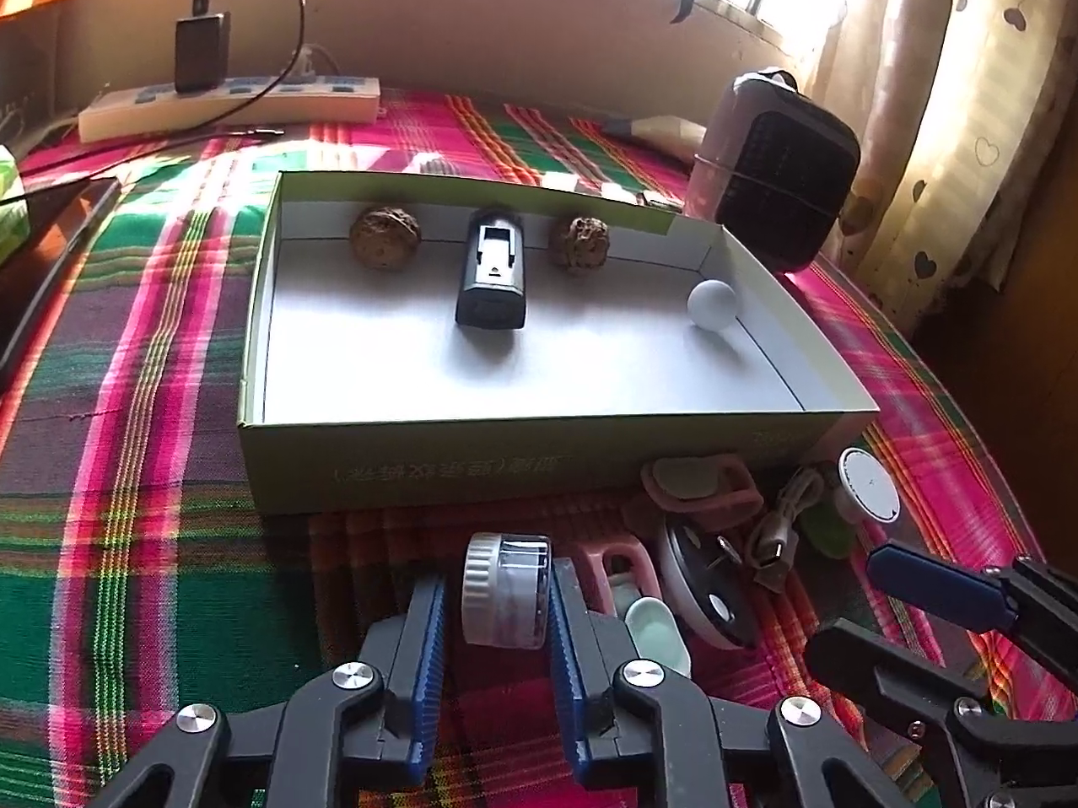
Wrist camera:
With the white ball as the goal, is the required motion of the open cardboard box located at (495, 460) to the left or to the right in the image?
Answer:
Right.
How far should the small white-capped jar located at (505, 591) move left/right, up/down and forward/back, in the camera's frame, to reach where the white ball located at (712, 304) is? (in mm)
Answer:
Right by 104 mm, then up by 98 mm, then forward by 126 mm.
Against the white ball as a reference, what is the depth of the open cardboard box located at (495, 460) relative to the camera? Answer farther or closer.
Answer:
Closer.
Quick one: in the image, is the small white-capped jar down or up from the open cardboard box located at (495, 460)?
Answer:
Down.
